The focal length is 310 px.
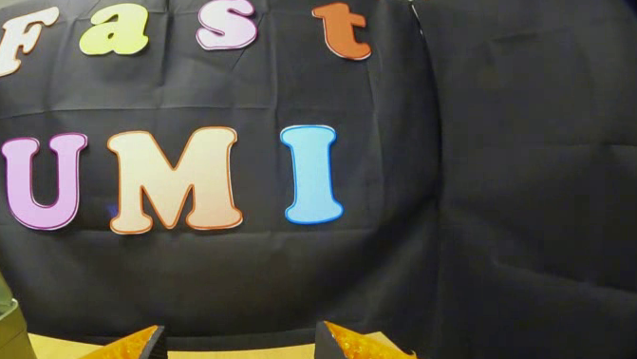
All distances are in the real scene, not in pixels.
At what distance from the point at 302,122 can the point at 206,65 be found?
358 millimetres

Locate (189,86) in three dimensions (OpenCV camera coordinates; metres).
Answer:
(-0.358, -0.321, 0.830)

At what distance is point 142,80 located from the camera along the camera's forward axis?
30.95 inches

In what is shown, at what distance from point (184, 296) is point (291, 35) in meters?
1.000

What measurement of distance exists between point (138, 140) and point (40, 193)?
0.346 metres

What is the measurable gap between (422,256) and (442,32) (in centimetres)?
96.1

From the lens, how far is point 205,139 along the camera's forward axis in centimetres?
81.4

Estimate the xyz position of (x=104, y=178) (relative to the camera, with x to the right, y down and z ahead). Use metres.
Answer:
(-0.562, -0.020, 0.696)

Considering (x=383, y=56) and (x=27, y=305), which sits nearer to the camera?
(x=27, y=305)

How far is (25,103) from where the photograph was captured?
61.6 centimetres

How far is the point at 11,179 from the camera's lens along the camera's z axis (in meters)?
0.577

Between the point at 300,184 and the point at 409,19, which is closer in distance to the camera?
the point at 300,184

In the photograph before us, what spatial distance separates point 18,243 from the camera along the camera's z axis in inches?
22.40

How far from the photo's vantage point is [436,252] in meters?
1.040

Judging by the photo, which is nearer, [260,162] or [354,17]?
[260,162]

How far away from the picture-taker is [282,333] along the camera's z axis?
0.818m

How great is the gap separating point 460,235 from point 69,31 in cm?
151.5

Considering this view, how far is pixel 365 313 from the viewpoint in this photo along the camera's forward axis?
3.023 feet

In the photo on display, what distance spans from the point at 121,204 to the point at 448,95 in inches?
45.27

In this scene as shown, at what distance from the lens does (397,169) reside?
100.4 centimetres

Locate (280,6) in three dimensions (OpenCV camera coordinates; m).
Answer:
(-0.088, -0.735, 1.000)
